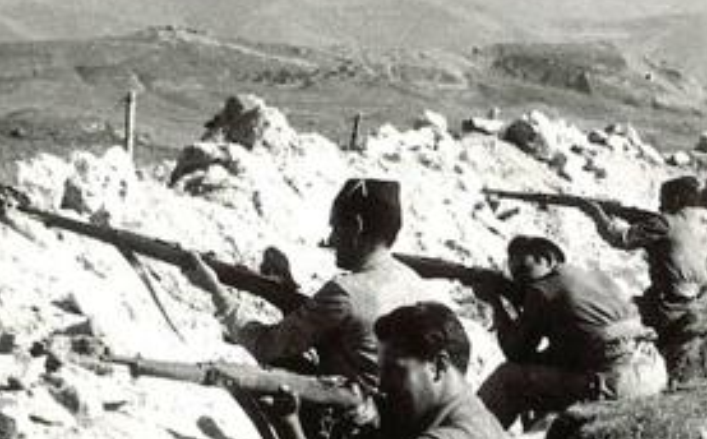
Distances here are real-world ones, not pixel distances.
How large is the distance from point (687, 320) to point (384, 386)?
582cm

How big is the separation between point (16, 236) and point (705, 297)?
6798mm

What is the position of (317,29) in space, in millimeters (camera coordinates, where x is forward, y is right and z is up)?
(49704, -1180, 6321)

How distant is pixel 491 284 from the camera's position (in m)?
8.30

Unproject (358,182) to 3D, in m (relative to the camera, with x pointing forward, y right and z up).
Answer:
(5.62, 0.02, 0.14)

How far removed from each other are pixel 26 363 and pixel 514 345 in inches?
109

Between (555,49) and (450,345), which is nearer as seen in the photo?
(450,345)

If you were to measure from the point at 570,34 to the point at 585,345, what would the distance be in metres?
47.9

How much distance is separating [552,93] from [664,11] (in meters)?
21.9

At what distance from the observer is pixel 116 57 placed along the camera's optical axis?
121 ft

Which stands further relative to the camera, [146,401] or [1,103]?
[1,103]

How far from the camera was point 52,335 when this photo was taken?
7835 mm

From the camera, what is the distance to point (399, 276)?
18.9ft

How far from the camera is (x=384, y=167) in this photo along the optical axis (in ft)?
49.1

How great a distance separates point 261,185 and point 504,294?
491 cm

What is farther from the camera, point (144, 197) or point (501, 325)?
point (144, 197)

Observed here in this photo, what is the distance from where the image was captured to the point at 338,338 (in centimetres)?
575

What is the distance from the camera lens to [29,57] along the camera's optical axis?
36818mm

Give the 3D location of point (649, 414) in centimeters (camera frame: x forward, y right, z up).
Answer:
(814, 165, -108)

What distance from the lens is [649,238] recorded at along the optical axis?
9.39 meters

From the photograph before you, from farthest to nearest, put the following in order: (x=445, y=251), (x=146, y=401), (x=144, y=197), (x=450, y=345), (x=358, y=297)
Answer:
1. (x=445, y=251)
2. (x=144, y=197)
3. (x=146, y=401)
4. (x=358, y=297)
5. (x=450, y=345)

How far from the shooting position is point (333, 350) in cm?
579

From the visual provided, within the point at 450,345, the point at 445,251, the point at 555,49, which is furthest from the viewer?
the point at 555,49
